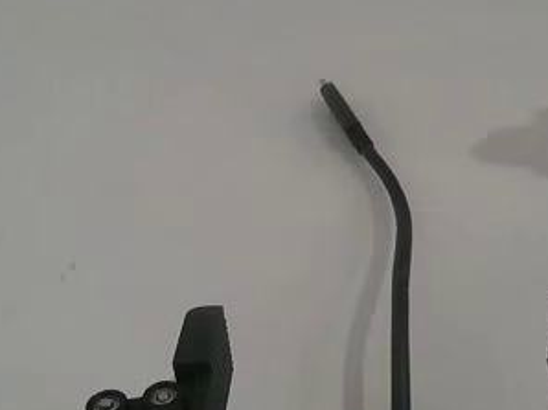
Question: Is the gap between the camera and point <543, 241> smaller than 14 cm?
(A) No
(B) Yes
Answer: (A)

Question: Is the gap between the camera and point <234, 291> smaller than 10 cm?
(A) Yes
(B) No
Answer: (B)

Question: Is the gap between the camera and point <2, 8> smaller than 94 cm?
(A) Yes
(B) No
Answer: (A)

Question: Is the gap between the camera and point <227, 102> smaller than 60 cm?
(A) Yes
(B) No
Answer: (A)

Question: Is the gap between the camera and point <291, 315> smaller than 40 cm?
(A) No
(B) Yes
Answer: (B)

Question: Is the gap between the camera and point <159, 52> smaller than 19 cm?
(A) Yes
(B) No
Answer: (B)

